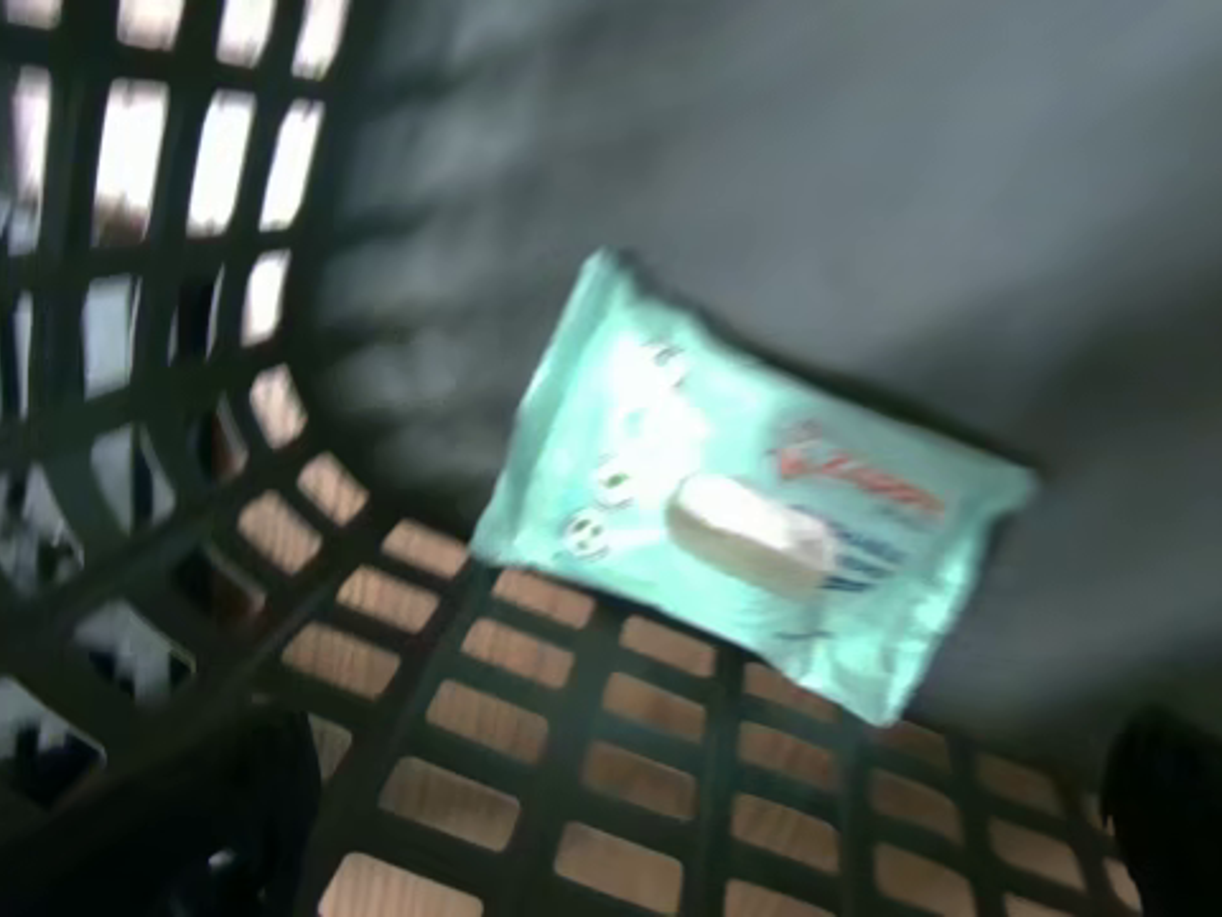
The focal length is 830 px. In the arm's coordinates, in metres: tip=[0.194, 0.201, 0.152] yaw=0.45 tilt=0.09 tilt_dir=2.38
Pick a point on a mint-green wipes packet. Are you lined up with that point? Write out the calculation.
Mint-green wipes packet: at (752, 513)
Spot straight below the gripper: (718, 417)
Gap right in the image ≈ 0.008 m
Gap up in the image ≈ -0.022 m
Image right, in the arm's axes = (cos(yaw), sin(yaw)) = (cos(0.45), sin(0.45)) = (0.900, 0.435)
Image up, in the arm's axes = (-sin(yaw), cos(yaw)) = (-0.435, 0.900)
Move = gap right × image right + gap up × image up = 0.008 × (0.900, 0.435) + (-0.022) × (-0.435, 0.900) = (0.017, -0.016) m
Target = tip + move = (0.194, 0.201) + (0.017, -0.016) = (0.211, 0.185) m
Distance to move = √(0.017² + (-0.016)²) = 0.023 m
Lined up (within 0.02 m)? 0.023 ≥ 0.02, so no
